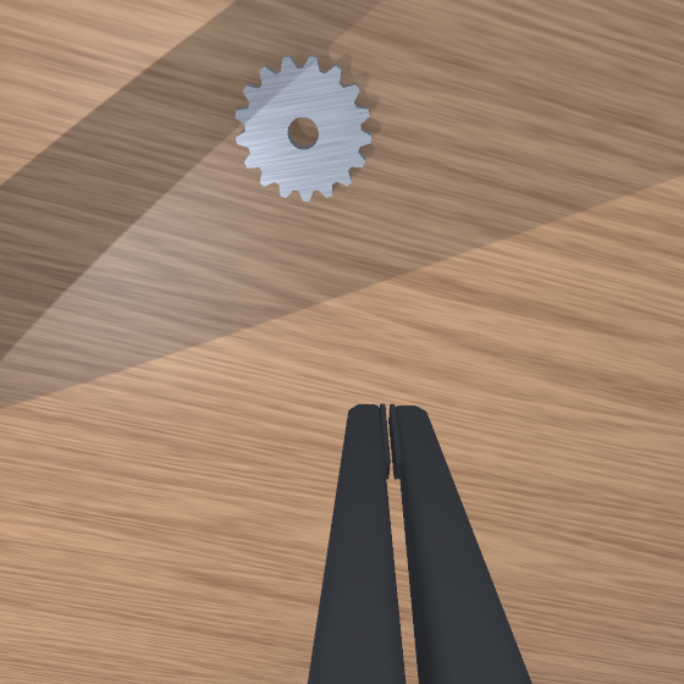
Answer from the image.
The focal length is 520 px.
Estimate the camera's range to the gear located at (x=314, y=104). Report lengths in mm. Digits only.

219

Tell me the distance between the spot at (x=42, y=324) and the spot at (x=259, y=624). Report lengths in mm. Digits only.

312

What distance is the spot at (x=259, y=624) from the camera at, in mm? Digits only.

447

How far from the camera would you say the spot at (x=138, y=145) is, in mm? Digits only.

237

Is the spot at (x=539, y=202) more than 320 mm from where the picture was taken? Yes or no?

no

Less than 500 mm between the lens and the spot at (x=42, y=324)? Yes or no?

yes

